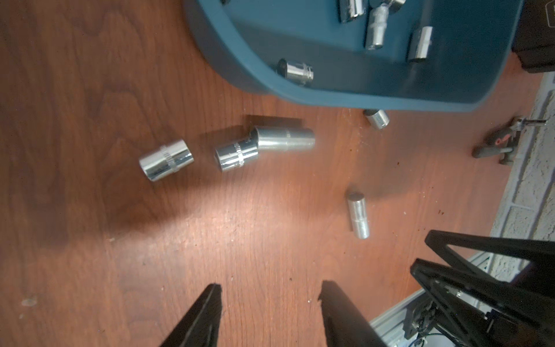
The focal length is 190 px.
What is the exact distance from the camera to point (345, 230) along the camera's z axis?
21.8cm

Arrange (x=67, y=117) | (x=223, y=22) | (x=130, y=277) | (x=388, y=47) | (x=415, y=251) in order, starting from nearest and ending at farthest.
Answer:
(x=223, y=22) → (x=67, y=117) → (x=130, y=277) → (x=388, y=47) → (x=415, y=251)

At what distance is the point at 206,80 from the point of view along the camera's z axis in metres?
0.120

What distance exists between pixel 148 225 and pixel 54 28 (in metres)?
0.100

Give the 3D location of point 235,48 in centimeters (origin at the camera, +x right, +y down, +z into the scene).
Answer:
(-1.3, -3.8, 6.2)

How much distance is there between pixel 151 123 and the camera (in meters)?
0.112

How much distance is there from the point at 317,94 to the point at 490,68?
185mm

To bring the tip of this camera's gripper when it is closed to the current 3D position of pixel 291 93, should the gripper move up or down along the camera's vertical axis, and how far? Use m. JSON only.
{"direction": "up", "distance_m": 0.080}

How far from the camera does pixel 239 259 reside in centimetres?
16.1

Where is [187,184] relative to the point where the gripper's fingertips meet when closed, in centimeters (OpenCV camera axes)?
(-5.7, -4.5, 3.3)

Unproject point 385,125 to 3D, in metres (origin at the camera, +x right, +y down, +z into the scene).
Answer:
(0.109, -0.046, 0.190)

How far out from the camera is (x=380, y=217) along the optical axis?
246mm

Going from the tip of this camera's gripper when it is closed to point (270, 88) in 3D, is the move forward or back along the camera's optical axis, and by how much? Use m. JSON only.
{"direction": "back", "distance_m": 0.025}

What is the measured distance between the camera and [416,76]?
200 mm

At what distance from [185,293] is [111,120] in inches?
4.68

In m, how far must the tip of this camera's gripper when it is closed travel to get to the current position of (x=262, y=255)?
0.079

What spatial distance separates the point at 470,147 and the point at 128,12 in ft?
1.531

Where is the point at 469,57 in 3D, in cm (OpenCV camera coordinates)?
(17.1, -9.8, 17.0)

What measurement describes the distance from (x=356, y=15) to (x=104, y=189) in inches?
7.73

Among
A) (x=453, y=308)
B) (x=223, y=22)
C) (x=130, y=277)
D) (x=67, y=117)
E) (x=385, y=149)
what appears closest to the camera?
(x=223, y=22)

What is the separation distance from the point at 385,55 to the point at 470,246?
0.172 meters

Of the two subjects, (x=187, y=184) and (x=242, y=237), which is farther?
(x=242, y=237)

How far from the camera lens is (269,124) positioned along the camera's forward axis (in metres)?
0.146

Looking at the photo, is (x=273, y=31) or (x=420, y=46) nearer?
(x=273, y=31)

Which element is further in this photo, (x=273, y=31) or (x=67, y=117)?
(x=273, y=31)

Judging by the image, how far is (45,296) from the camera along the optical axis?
0.347 ft

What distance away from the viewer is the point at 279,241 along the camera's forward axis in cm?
17.7
